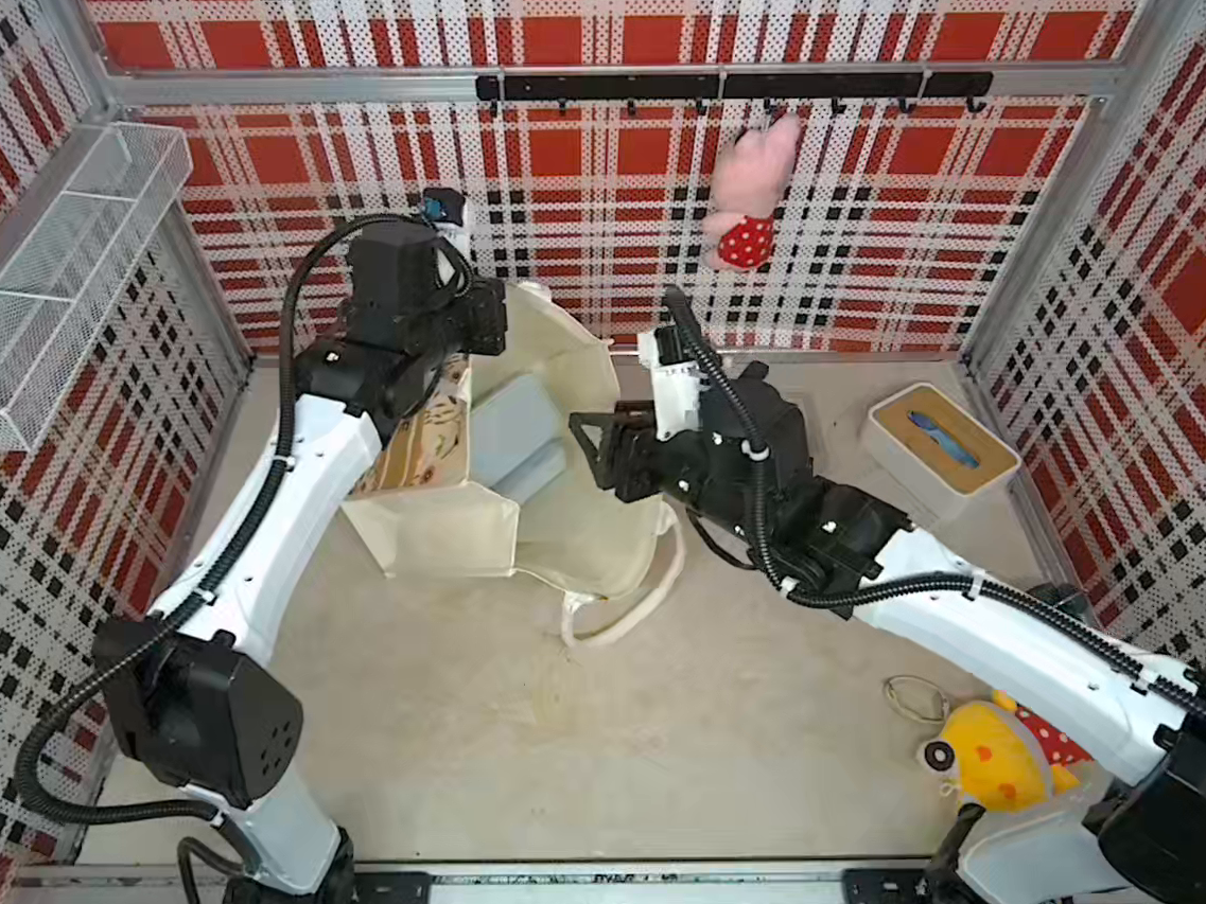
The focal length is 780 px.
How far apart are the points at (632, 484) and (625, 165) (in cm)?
56.3
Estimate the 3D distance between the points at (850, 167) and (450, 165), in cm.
53.2
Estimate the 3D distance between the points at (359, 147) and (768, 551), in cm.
76.8
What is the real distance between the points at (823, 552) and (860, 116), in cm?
68.4
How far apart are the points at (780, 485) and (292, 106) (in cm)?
77.8
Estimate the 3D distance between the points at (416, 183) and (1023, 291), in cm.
88.3
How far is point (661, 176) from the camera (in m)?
1.05
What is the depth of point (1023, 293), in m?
1.14
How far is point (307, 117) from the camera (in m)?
0.96
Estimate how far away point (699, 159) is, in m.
1.03
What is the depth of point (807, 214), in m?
1.10
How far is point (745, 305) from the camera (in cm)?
124.5
